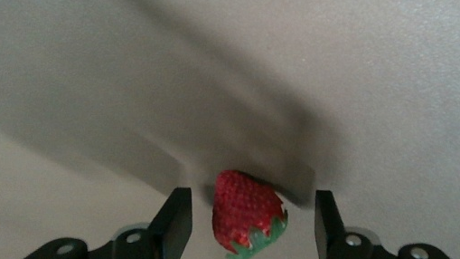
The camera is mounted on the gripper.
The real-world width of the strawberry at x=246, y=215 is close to thirty-three millimetres.
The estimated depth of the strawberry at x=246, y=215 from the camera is one hundred forty-five millimetres.
